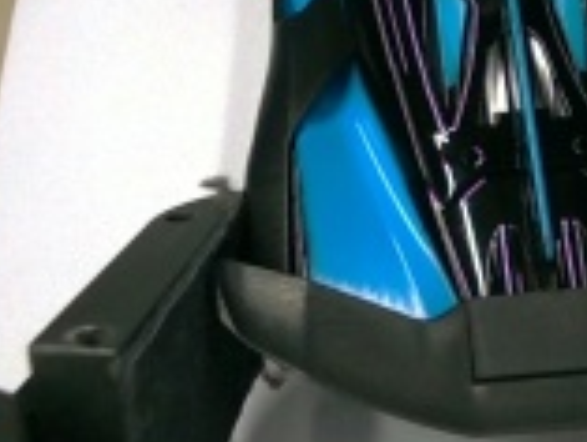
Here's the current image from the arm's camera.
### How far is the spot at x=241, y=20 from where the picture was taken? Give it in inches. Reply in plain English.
The camera is 5.6 inches from the spot at x=241, y=20.

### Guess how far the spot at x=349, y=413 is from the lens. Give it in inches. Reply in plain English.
It's 4.3 inches away.

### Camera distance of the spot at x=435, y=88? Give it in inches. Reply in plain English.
3.4 inches, roughly.

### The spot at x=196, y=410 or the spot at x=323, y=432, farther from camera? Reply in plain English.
The farther one is the spot at x=323, y=432.

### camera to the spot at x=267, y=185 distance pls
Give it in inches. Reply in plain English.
Roughly 3.6 inches.

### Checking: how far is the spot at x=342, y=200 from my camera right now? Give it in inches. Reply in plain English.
About 3.4 inches.

